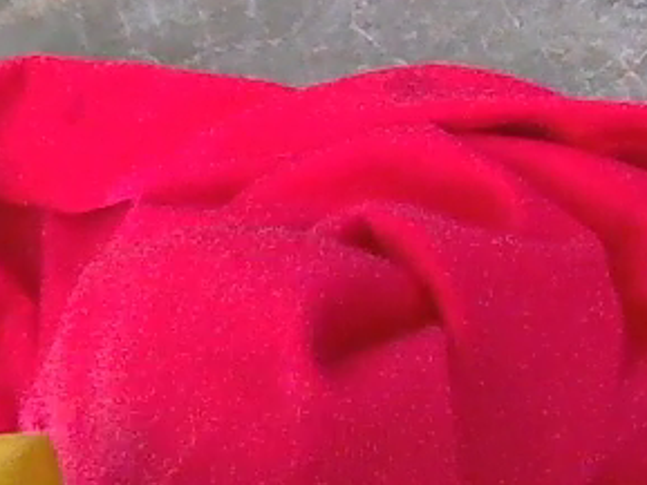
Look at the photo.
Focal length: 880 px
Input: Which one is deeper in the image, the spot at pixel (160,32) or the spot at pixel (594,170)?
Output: the spot at pixel (160,32)
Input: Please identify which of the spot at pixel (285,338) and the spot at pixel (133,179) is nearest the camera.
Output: the spot at pixel (285,338)
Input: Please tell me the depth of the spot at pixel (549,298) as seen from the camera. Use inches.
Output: 5.2 inches
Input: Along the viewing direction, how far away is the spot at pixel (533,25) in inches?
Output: 8.0 inches
